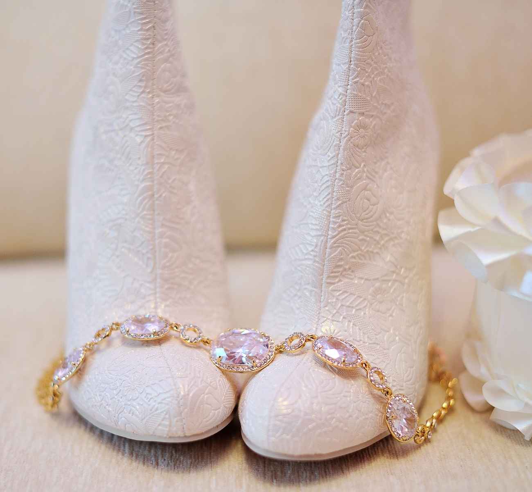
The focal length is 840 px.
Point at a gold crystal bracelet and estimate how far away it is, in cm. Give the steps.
Location: (256, 359)
Edge pixels: (55, 362), (454, 385)
Apparent size = sqrt((454 - 55)**2 + (385 - 362)**2) = 400 px
True size ~ 17.6 cm
Distance from the camera = focal length * true size / apparent size = 840 * 17.6 / 400 = 37.0 cm
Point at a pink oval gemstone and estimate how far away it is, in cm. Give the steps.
Location: (241, 348)
Edge pixels: (210, 348), (269, 347)
Apparent size = sqrt((269 - 210)**2 + (348 - 347)**2) = 59 px
True size ~ 2.6 cm
Distance from the camera = focal length * true size / apparent size = 840 * 2.6 / 59 = 37.0 cm
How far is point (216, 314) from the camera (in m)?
0.416
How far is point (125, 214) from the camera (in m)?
0.408
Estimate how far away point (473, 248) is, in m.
0.361
